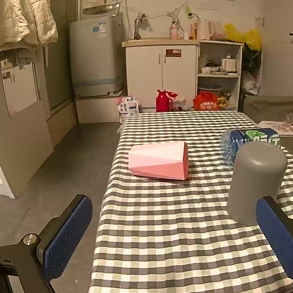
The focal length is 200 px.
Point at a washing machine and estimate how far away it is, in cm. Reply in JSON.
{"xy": [97, 58], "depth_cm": 170.4}
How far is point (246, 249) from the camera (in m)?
0.211
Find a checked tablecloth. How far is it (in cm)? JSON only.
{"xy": [181, 236], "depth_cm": 23.7}
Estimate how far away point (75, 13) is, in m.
1.793
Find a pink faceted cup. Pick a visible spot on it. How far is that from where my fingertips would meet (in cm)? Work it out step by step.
Where the fingertips would meet: pixel (172, 192), depth ≈ 13.1 cm
Pink faceted cup: pixel (160, 161), depth ≈ 31.8 cm
Forward = object depth - fingertip depth = 31.8 - 13.1 = 18.7 cm
Right of the fingertips ≈ -2.0 cm
Down from the fingertips ≈ 0.0 cm
Straight-line distance = √(forward² + right² + down²) = √(18.7² + (-2.0)² + 0.0²) = 18.8 cm
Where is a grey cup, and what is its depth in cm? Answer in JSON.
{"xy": [256, 181], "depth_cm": 21.9}
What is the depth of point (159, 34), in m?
2.091
